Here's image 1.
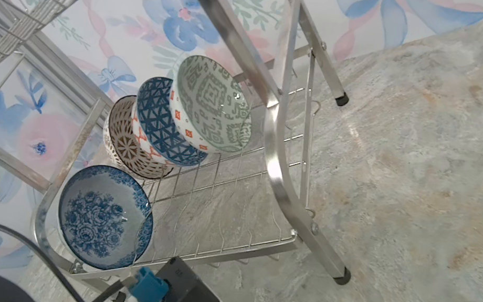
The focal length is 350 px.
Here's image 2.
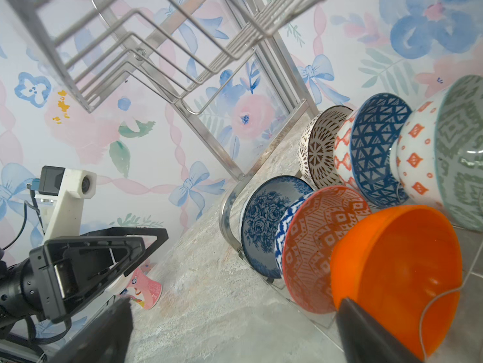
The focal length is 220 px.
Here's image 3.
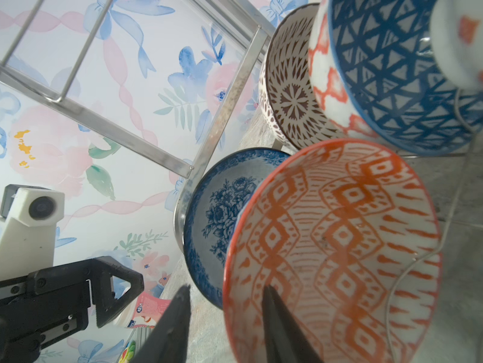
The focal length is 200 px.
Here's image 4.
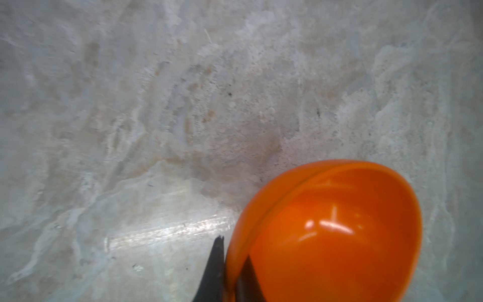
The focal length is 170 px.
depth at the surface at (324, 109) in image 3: 126 millimetres
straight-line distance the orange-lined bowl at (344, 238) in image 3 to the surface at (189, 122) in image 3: 472 millimetres
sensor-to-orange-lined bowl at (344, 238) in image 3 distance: 141 millimetres
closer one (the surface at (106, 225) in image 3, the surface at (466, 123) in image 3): the surface at (466, 123) in image 3
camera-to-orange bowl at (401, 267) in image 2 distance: 184 millimetres
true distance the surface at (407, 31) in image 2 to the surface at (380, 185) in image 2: 233 millimetres
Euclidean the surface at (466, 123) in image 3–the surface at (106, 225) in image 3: 611 millimetres
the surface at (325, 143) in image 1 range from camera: 439 millimetres
